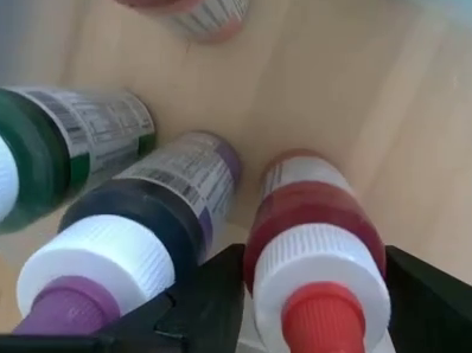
Tell me how to nudge the arm so it's aiming right at the purple-capped bottle at (135, 233).
Roughly 3.8 centimetres left and 2.2 centimetres up.

Tell me how to nudge the arm so it's aiming right at the green-capped bottle at (5, 155).
Roughly 6.5 centimetres left and 3.6 centimetres up.

Find the depth of the green-capped bottle at (5, 155).
Approximately 7.8 centimetres.

Please tell me if, in the camera image, the end effector must shift up or down to be aimed at the upright red-capped bottle at (314, 256).
Direction: up.

